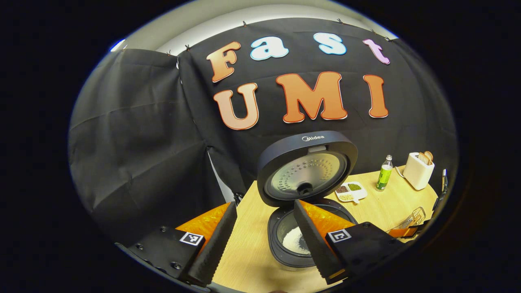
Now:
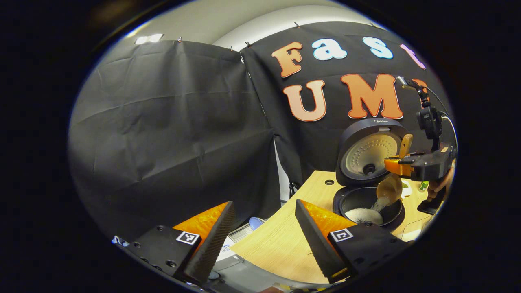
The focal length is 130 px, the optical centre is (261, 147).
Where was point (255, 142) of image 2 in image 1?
[185, 157]
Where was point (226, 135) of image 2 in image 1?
[152, 154]
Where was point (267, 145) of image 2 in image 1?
[200, 159]
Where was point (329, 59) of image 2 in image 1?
[266, 59]
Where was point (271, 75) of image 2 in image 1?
[203, 81]
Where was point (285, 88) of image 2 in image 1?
[215, 94]
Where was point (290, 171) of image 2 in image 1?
[230, 182]
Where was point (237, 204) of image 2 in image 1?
hidden
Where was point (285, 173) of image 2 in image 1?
[225, 185]
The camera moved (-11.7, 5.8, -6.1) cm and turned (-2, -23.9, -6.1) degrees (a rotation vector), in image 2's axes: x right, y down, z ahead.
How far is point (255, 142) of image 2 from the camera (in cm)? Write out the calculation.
Same point in image 1: (185, 157)
Lens distortion: too large to triangulate
Depth by eye ≈ 100.4 cm
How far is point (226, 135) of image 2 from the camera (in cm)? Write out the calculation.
Same point in image 1: (152, 154)
Lens distortion: too large to triangulate
Depth by eye ≈ 80.7 cm
